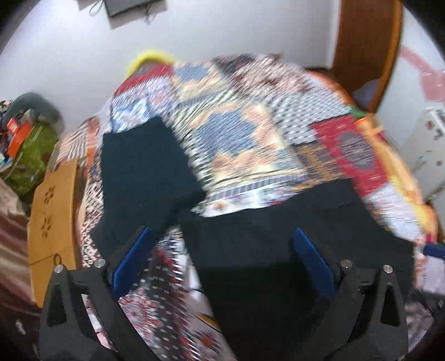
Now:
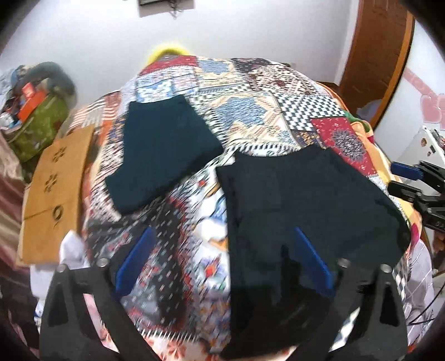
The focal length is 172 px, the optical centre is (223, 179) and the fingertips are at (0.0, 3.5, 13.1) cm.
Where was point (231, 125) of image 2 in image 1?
[214, 157]
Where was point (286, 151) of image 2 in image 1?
[285, 186]
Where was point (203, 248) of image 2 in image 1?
[198, 319]
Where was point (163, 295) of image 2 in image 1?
[169, 347]
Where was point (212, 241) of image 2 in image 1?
[205, 316]
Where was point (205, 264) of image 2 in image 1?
[202, 335]
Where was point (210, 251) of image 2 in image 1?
[205, 325]
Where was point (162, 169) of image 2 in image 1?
[143, 219]
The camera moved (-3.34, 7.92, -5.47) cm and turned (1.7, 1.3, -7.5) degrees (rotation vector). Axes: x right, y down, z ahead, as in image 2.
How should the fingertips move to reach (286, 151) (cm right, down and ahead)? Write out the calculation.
Match in image 1: (285, 186)
Lens distortion: small
Corrected for the turn = (285, 186) rotated by (-1.7, -1.3, 7.5) degrees = (279, 199)
Shift in y = 199 - 151 = 48 px
Pixels from centre = 199 - 179 = 20 px
Depth = (focal length * move down - pixels from centre * move ahead) / shift = (172 * 7.92 - 20 * (-5.47)) / 48 = (1362.24 - (-109.4)) / 48 = 1471.64 / 48 = 30.7 cm
Right of the camera ≈ 12.0 cm
Down from the camera ≈ -5.3 cm
Offset = (right, down, depth) - fingertips = (12.0, -5.3, 30.7) - (0.0, 3.5, 13.1) = (12.0, -8.8, 17.6) cm
Between the fingers? no
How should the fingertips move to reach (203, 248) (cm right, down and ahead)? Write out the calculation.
Match in image 1: (198, 319)
Lens distortion: too large to triangulate
Depth ≈ 19.4 cm
Right of the camera ≈ -2.4 cm
Down from the camera ≈ 8.3 cm
Offset = (right, down, depth) - fingertips = (-2.4, 8.3, 19.4) - (0.0, 3.5, 13.1) = (-2.4, 4.8, 6.3) cm
Between the fingers? no
